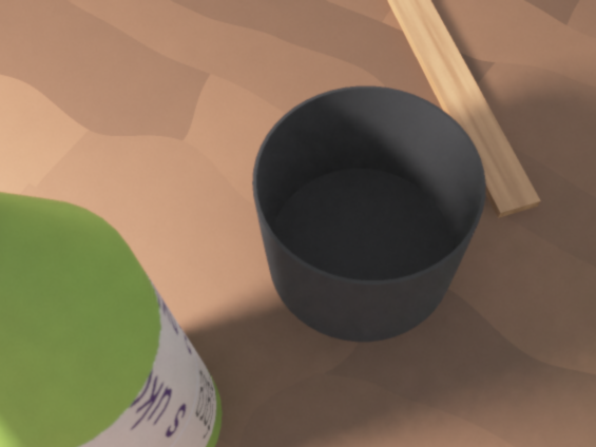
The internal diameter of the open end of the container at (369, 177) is 81 millimetres.
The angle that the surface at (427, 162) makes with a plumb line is 0 deg.
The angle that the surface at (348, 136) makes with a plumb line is 0 deg.
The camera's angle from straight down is 29 deg.
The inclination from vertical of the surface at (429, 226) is 90 deg.
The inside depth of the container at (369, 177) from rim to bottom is 55 millimetres.
